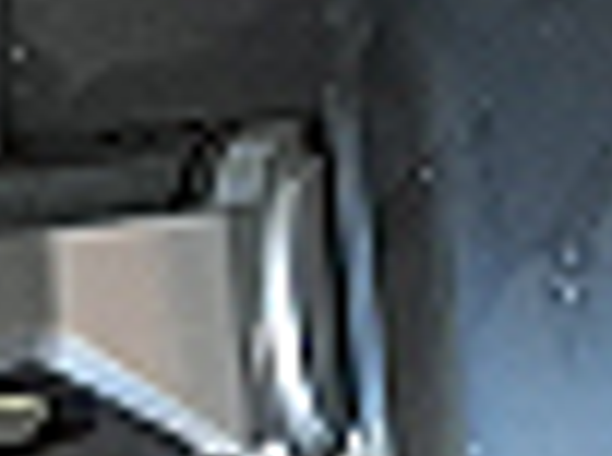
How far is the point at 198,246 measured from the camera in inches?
12.21

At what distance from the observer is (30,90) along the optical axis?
0.496 meters

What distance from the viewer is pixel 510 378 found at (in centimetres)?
39.6

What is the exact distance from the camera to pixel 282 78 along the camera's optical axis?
0.456 meters

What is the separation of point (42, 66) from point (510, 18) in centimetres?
22.4

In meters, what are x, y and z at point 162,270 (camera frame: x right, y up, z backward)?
(-0.040, -0.012, -0.296)

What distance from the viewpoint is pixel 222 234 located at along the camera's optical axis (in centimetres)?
31.9

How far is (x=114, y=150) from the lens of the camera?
38.2 cm

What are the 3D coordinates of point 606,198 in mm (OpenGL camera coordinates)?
(112, 11, -387)

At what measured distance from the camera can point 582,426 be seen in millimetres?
387

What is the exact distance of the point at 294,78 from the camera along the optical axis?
17.87 inches

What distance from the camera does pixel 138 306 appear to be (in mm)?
287

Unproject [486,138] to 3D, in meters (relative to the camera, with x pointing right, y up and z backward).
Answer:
(0.070, 0.035, -0.402)

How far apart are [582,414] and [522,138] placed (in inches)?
4.16
